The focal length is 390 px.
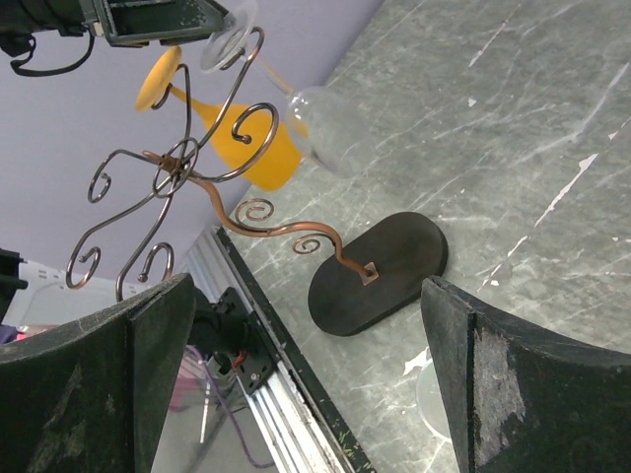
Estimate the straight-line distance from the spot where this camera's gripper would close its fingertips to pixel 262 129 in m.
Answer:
0.307

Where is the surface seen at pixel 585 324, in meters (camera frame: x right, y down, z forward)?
(0.253, 0.088, 0.370)

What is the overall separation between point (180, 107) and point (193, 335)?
0.400 meters

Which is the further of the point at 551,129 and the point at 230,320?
the point at 230,320

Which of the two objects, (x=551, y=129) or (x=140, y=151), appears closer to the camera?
(x=551, y=129)

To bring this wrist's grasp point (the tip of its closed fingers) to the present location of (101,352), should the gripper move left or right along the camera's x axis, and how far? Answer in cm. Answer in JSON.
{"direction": "left", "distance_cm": 4.6}

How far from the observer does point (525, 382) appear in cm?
7.3

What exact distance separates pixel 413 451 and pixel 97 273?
26.87 inches

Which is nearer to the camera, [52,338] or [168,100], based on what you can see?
[52,338]

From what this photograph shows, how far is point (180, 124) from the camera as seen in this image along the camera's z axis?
2.319 feet

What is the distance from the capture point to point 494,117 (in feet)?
1.661

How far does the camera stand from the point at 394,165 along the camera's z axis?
1.921 feet

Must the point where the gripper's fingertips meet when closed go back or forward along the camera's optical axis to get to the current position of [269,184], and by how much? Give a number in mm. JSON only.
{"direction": "forward", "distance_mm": 318}

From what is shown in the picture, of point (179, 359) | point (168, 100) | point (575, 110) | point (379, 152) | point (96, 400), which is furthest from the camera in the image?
point (168, 100)

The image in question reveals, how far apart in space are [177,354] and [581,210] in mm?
429

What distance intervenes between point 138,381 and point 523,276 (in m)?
0.415

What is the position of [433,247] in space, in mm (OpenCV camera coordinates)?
(137, 17, 479)

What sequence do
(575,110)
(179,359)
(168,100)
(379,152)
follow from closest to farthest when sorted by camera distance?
(179,359) → (575,110) → (379,152) → (168,100)

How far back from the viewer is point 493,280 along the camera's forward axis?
1.437 feet

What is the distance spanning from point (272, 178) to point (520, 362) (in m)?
0.406

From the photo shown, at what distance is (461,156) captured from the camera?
1.699 ft

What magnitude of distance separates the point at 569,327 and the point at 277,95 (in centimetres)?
63.5

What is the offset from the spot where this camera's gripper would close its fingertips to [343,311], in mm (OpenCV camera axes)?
(32, 90, 383)

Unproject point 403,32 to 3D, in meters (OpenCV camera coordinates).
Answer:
(0.142, -0.354, 0.675)

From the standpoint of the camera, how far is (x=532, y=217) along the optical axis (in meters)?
0.434

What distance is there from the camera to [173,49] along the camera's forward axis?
0.358m

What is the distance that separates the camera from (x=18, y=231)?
66.1 centimetres
